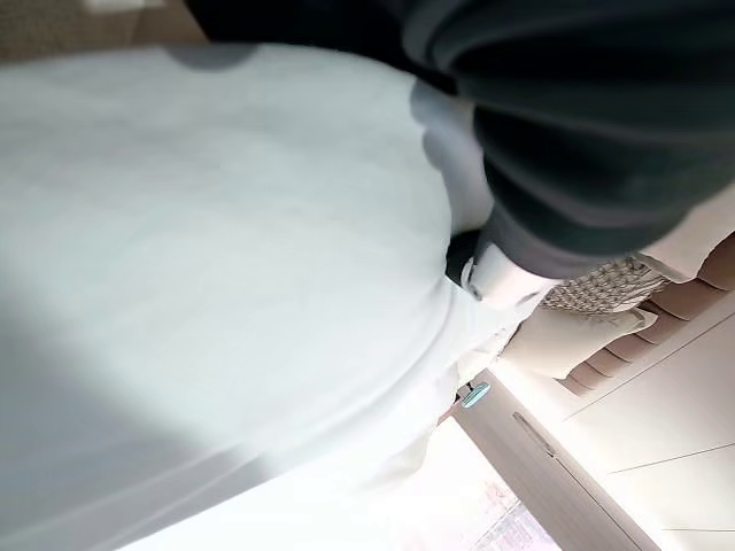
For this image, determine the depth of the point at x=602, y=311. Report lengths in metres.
Roughly 1.080 metres from the viewpoint.

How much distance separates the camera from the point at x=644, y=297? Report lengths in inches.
Roughly 41.2 inches.

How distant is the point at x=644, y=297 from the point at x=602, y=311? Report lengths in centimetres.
Around 11.5 centimetres, point to point.

